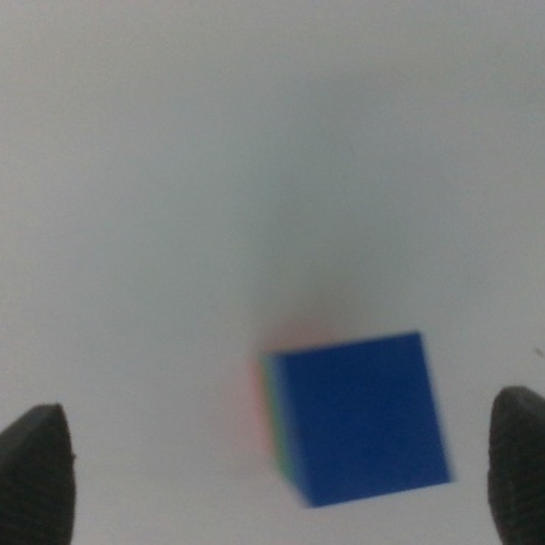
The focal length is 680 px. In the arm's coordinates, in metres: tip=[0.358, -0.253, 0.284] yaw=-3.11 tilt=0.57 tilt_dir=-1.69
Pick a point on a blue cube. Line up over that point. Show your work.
Blue cube: at (361, 448)
Where the gripper would land: (241, 414)
Gap right in the picture ≈ 0.039 m
Gap up in the picture ≈ -0.012 m
Picture right, in the arm's axes = (cos(yaw), sin(yaw)) = (cos(-3.11), sin(-3.11)) = (-1.000, -0.032)
Picture up, in the arm's axes = (-sin(yaw), cos(yaw)) = (0.032, -1.000)
Move = gap right × picture right + gap up × picture up = 0.039 × (-1.000, -0.032) + (-0.012) × (0.032, -1.000) = (-0.039, 0.011) m
Goal = tip + move = (0.358, -0.253) + (-0.039, 0.011) = (0.319, -0.242) m
Length of the move = √((-0.039)² + 0.011²) = 0.041 m
Lined up already (within 0.02 m)? 0.041 ≥ 0.02, so no
